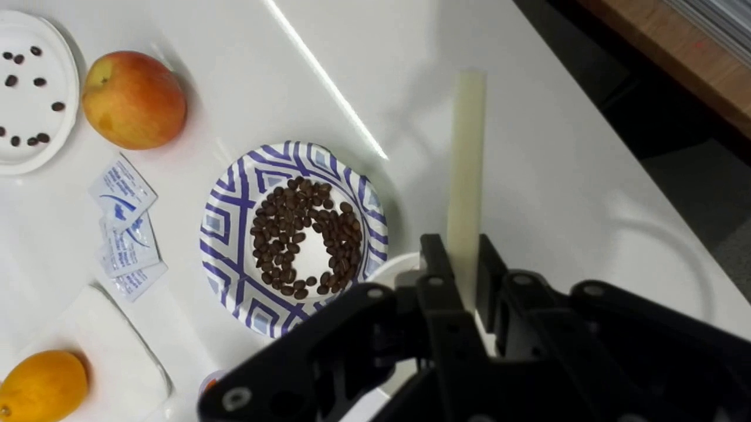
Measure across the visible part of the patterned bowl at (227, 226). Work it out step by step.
Actual size ≈ 15.8 cm
Opposite edges: (207, 282), (365, 176)
Size in the image = √((365 − 207)² + (282 − 176)²) = 190 px
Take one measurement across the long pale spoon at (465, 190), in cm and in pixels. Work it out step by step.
Actual size ≈ 1.1 cm
Opposite edges: (450, 190), (481, 191)
Size in the image = √((481 − 450)² + (191 − 190)²) = 31 px
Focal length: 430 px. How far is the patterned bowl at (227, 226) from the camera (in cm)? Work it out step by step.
Depth = focal length × actual size ÷ size in the image = 430 × 15.8 ÷ 190 = 35.8 cm
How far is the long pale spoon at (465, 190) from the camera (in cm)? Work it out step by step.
Depth = focal length × actual size ÷ size in the image = 430 × 1.1 ÷ 31 = 15.3 cm
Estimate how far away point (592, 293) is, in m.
0.119
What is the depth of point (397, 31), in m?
0.347
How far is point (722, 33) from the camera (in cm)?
37.6
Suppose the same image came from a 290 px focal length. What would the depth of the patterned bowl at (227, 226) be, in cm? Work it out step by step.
Depth = focal length × actual size ÷ size in the image = 290 × 15.8 ÷ 190 = 24.1 cm
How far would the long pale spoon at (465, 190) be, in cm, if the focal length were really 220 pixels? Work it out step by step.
Depth = focal length × actual size ÷ size in the image = 220 × 1.1 ÷ 31 = 7.8 cm
